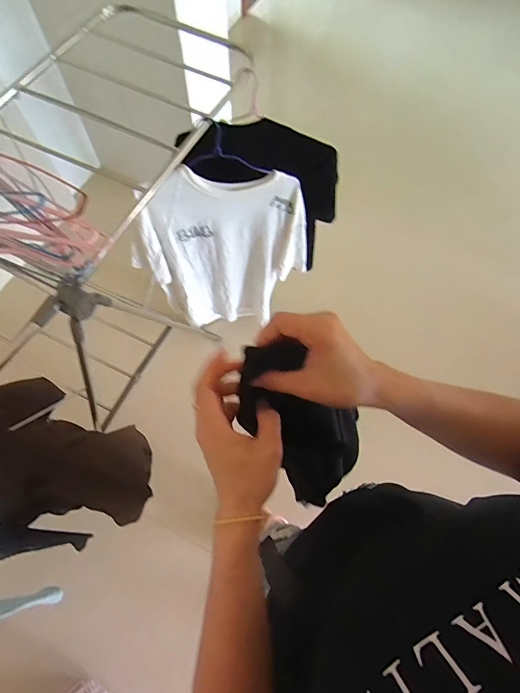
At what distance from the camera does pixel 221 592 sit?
0.29m

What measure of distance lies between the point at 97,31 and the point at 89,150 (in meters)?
1.19

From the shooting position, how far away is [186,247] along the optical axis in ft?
3.65

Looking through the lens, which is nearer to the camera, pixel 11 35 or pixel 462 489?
pixel 462 489

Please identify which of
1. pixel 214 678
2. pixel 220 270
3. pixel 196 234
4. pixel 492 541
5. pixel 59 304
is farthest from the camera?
pixel 220 270

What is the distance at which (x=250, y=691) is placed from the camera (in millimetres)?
275

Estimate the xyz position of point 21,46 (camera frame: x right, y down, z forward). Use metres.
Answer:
(-0.937, -1.179, 1.421)

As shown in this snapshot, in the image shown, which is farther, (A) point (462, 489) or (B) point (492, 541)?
(A) point (462, 489)

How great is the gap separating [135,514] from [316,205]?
3.352ft

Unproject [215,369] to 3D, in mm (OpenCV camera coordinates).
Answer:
(-39, 20, 311)

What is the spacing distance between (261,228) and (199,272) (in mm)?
290

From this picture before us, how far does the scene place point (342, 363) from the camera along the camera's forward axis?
28.7 cm

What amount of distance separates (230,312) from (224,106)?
2.388ft

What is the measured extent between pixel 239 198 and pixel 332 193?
33.4 centimetres

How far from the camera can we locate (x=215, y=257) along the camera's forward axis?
117.4cm

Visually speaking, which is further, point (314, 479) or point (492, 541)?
point (314, 479)

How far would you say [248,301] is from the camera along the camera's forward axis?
1532mm

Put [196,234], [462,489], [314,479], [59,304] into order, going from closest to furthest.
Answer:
[59,304] < [462,489] < [314,479] < [196,234]

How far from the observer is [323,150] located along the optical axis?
1.03 m

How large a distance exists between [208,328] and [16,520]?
1.04m

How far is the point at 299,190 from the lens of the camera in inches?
38.64

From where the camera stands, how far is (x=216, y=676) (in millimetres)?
273

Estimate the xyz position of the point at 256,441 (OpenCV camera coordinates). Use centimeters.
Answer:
(-0.3, 7.8, 29.9)
